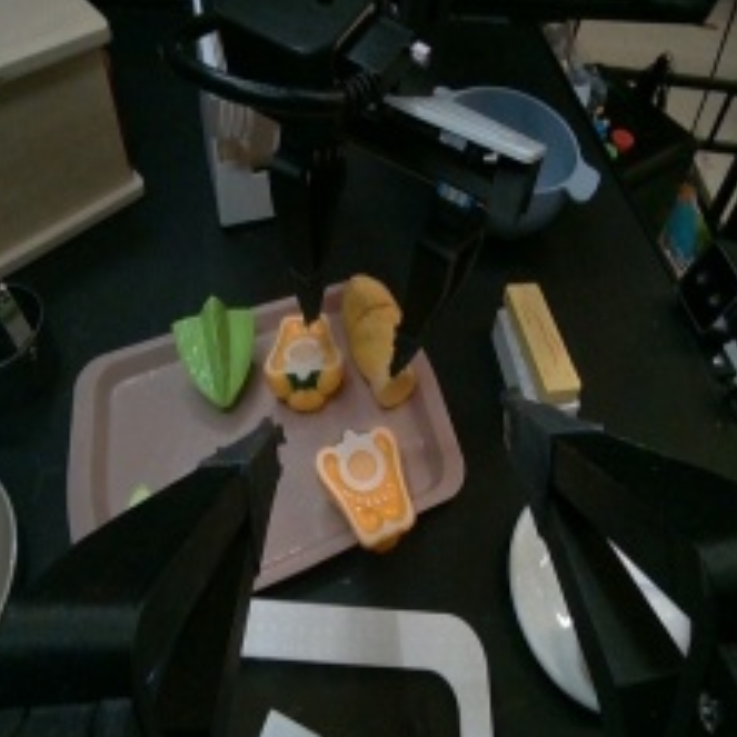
Question: Is the point at column 535, row 71 more remote from the camera than the point at column 638, row 238? True or false?
Answer: true

Question: I'd like the distance from the camera to the point at column 501, row 531. (in inches) Number only.
Answer: 12.1

Question: How far away from the viewer does the point at column 285, row 658 sit (inches)? Number only.
Answer: 9.4

Question: Say which is nearer to the lens: the point at column 318, row 625 or the point at column 598, row 321.
Answer: point at column 318, row 625

